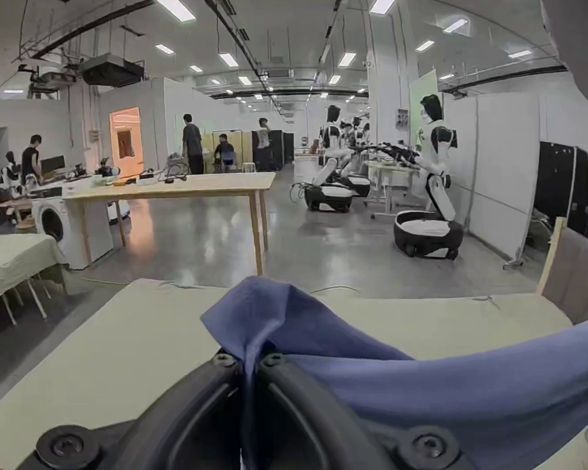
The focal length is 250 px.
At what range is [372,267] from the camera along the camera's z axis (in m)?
2.192

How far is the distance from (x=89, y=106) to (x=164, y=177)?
20.614 ft

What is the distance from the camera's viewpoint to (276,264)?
2.216m

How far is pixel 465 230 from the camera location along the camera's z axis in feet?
9.799

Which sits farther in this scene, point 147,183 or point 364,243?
point 364,243

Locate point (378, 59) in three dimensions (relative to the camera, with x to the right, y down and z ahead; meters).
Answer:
(2.038, -3.806, 4.610)

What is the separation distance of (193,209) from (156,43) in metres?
5.443

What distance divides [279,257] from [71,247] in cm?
197.3

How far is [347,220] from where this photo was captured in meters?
3.424

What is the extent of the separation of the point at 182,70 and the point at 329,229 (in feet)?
21.804

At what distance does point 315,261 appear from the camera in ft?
7.493

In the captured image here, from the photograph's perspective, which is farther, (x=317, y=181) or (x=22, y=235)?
(x=317, y=181)

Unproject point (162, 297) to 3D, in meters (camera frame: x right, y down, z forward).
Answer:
(-0.506, 0.250, 0.882)

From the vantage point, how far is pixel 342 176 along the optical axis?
15.245ft

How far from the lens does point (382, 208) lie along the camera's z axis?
13.181 ft

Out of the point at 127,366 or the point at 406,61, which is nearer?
the point at 127,366

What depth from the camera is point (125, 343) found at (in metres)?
0.623

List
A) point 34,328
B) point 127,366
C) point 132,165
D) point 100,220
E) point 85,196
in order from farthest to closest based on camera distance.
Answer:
point 132,165 > point 100,220 > point 85,196 > point 34,328 > point 127,366

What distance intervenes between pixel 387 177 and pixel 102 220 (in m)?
3.984

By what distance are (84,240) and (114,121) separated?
5831 mm

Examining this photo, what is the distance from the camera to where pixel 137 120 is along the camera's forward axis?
5595 mm

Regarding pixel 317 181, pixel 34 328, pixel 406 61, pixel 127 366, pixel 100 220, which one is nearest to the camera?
pixel 127 366

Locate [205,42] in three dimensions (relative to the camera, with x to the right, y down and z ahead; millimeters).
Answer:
(-2147, -5281, 5316)
